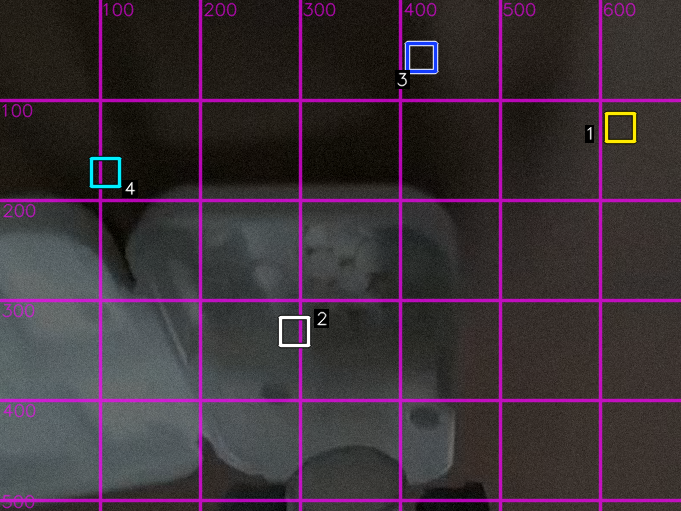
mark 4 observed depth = 15.6 centimeters
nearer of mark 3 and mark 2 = Mark 3
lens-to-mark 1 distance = 14.3 centimeters
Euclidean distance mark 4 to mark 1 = 11.5 centimeters
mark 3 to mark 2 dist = 7.5 centimeters
